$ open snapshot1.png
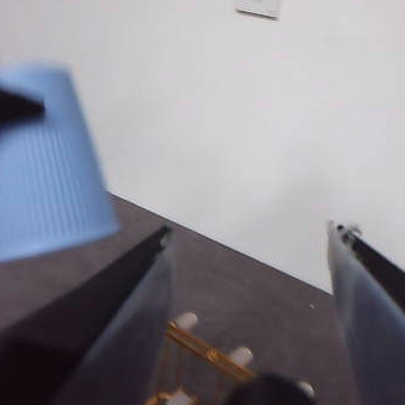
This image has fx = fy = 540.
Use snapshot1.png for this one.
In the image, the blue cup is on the left.
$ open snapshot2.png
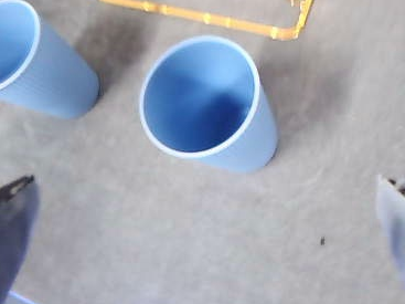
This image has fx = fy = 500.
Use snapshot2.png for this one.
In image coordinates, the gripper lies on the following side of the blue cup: right.
